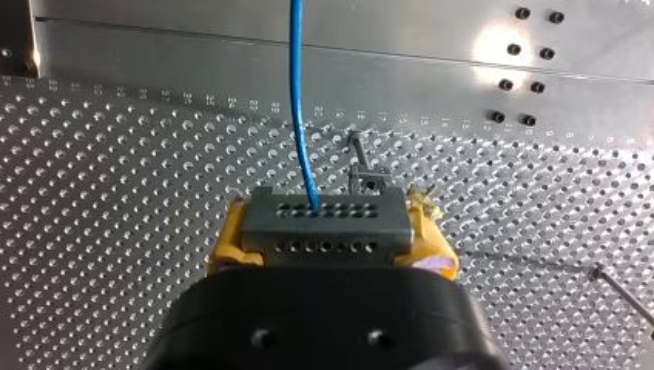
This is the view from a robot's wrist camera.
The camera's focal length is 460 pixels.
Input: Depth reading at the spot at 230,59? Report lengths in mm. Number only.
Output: 412
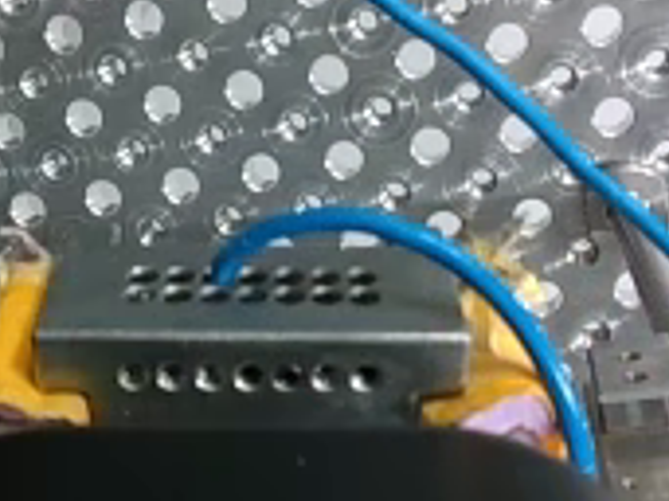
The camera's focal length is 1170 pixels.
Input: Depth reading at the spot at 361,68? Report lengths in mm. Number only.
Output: 266
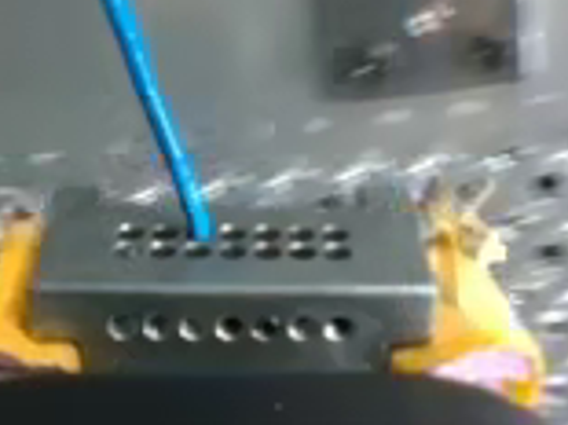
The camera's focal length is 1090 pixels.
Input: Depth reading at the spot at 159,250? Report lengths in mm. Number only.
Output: 123
